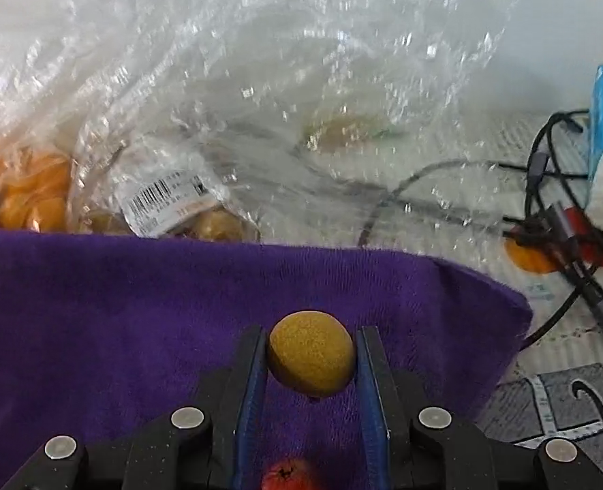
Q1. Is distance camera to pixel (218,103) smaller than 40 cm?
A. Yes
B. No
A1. A. Yes

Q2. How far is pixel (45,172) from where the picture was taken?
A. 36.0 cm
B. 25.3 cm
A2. B. 25.3 cm

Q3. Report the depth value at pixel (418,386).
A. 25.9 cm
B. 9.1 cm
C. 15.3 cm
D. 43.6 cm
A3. B. 9.1 cm

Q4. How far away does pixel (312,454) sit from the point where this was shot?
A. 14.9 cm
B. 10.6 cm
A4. A. 14.9 cm

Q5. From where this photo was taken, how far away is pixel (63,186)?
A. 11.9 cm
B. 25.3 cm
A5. B. 25.3 cm

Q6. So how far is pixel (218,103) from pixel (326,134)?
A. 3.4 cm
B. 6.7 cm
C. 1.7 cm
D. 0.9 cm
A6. B. 6.7 cm

